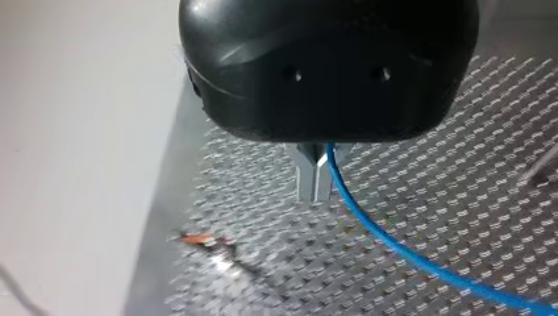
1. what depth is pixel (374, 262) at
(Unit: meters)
0.406 metres
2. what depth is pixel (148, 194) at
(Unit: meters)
0.478 metres
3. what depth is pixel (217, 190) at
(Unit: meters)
0.466 metres
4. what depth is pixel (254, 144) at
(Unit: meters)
0.483 metres
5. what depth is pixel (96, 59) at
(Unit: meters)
0.577 metres
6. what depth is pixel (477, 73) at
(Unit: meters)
0.478 metres
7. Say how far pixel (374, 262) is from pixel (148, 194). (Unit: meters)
0.271 metres
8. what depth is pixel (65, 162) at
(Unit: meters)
0.516 metres
